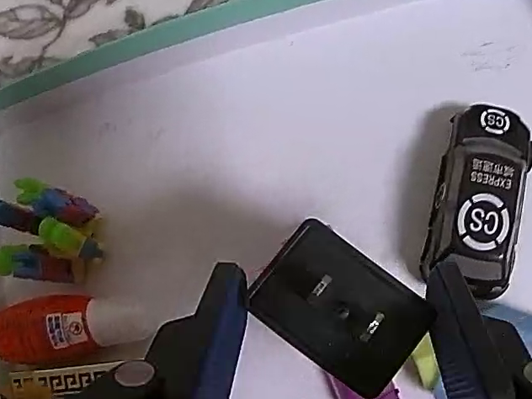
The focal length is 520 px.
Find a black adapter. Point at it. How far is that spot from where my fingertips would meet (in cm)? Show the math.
Where the fingertips would meet: at (335, 286), depth: about 12.9 cm
Black adapter: at (342, 319), depth: about 11.3 cm
Ahead = object depth - fingertip depth = 11.3 - 12.9 = -1.6 cm
Right of the fingertips: about 0.1 cm
Down from the fingertips: about 0.3 cm
Distance = sqrt(ahead^2 + right^2 + down^2) = sqrt((-1.6)^2 + 0.1^2 + 0.3^2) = 1.6 cm
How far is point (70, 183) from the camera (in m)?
0.212
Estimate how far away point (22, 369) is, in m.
0.174
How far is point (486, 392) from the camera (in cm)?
7.4
